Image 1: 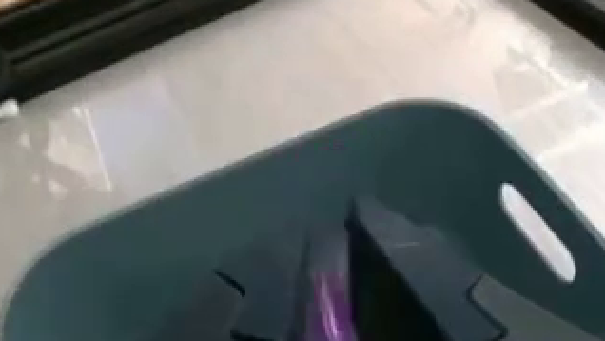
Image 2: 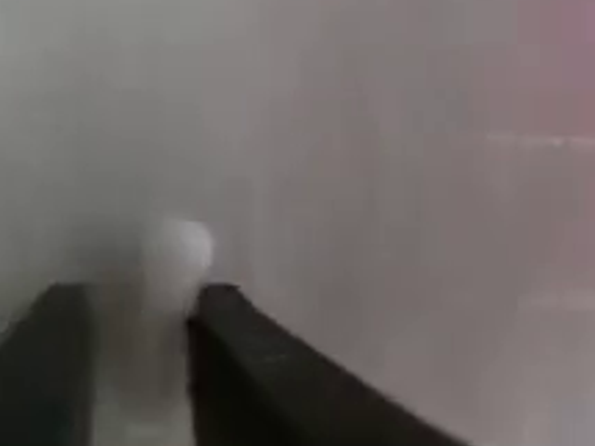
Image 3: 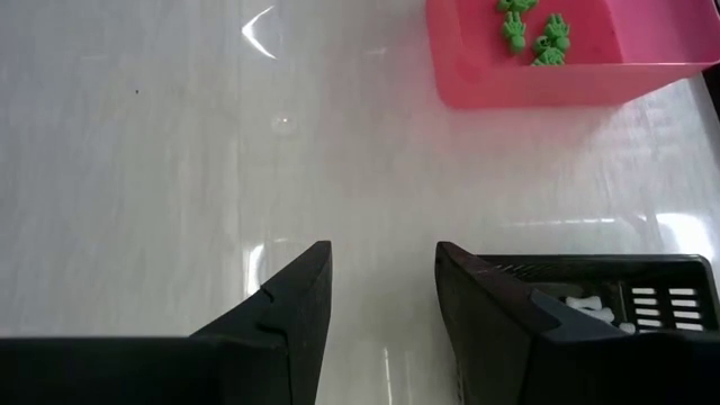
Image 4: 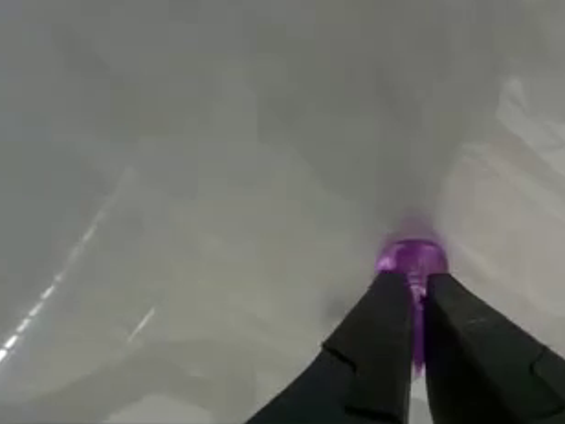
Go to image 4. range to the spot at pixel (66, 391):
155 mm
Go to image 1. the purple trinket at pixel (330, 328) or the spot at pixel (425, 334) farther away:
the purple trinket at pixel (330, 328)
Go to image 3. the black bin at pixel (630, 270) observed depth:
232 mm
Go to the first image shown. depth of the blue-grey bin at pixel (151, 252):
195 mm
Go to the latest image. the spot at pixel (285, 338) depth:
137 mm
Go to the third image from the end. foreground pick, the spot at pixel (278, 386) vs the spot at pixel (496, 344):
the spot at pixel (278, 386)
